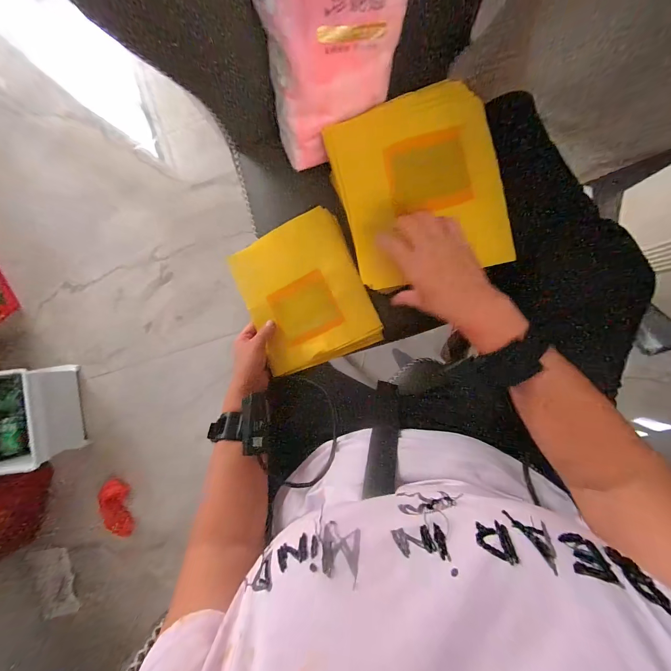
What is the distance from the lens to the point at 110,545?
1.067 m

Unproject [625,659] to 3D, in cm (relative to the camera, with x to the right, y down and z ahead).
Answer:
(13.6, 15.2, 13.5)

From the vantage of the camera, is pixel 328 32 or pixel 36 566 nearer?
pixel 328 32

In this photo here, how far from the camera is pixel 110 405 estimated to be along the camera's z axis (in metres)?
1.098

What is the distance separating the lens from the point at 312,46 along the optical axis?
334 mm

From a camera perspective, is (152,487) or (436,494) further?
(152,487)

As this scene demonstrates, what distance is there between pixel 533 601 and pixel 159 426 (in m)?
1.320

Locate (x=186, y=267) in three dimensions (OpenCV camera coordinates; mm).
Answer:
(-574, -261, 1110)

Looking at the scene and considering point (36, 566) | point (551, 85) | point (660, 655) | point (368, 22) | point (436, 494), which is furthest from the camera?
point (36, 566)

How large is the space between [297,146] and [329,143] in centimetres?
5.7

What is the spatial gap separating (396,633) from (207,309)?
46.32 inches

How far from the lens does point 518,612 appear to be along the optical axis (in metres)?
0.154

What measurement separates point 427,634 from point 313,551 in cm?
7.9

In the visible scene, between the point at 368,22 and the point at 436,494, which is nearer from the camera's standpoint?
the point at 436,494

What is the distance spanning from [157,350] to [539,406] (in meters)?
1.222

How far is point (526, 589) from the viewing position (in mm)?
162

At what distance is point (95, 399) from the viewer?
107.6 centimetres

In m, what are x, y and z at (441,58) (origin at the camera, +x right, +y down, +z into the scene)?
(0.163, -0.424, 0.440)

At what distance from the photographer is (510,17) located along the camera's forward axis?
1.279 ft

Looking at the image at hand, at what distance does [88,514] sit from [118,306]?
2.569ft

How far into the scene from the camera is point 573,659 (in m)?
0.137

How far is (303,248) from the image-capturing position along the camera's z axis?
0.478 metres

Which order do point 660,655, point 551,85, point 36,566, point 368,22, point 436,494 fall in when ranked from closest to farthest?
point 660,655, point 436,494, point 368,22, point 551,85, point 36,566
